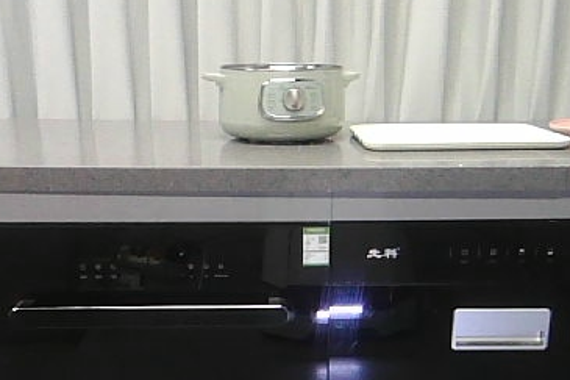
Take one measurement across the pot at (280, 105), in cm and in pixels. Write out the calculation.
Physical size ~ 14.1 cm
Endpoints: (280, 63), (280, 141)
Size in pixels = 141 - 63 = 78 px
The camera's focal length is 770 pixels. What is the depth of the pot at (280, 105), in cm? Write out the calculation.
Depth = focal length * physical size / size in pixels = 770 * 14.1 / 78 = 139.2 cm
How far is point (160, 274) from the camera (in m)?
1.275
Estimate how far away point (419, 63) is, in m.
1.783
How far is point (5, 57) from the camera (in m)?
1.790
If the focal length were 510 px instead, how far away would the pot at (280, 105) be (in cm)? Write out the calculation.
Depth = focal length * physical size / size in pixels = 510 * 14.1 / 78 = 92.2 cm
